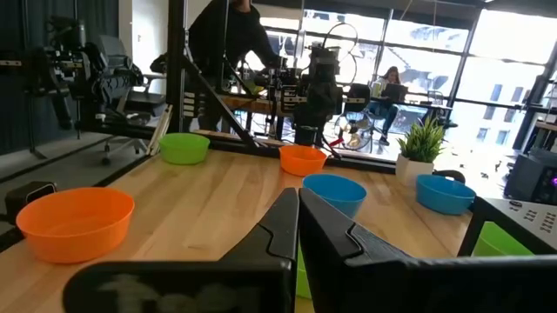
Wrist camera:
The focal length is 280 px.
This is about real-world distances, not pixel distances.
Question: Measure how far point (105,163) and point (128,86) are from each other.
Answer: ~203.6 cm

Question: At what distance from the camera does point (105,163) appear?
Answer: ~264.1 cm

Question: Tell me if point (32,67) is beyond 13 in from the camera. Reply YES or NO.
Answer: YES

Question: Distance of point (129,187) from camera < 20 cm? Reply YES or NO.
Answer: NO

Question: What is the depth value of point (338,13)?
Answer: ~428.5 cm

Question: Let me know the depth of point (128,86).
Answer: ~96.0 cm

